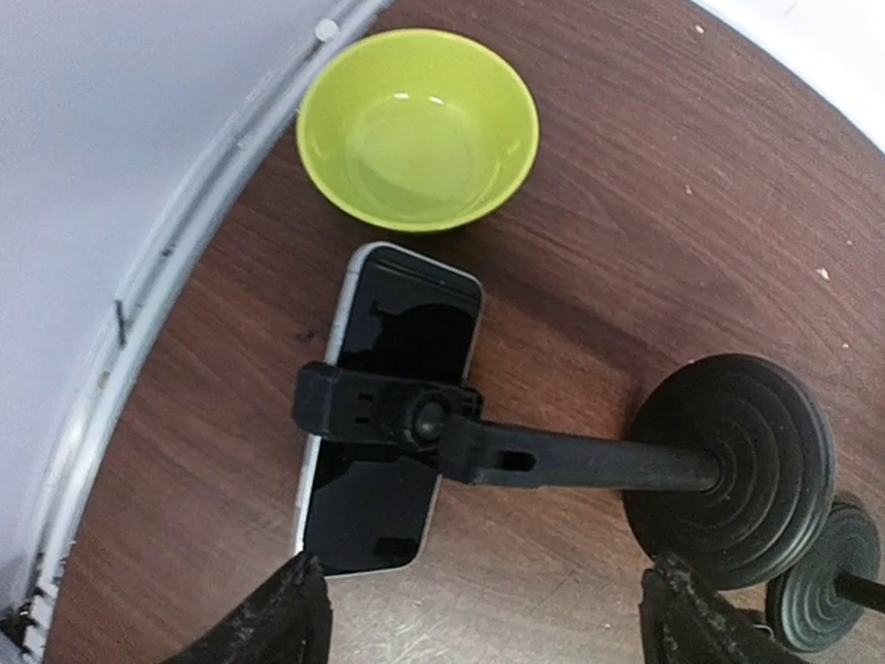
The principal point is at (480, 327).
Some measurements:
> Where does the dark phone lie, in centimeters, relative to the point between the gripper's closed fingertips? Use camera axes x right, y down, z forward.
[-3.0, -5.9, 11.0]
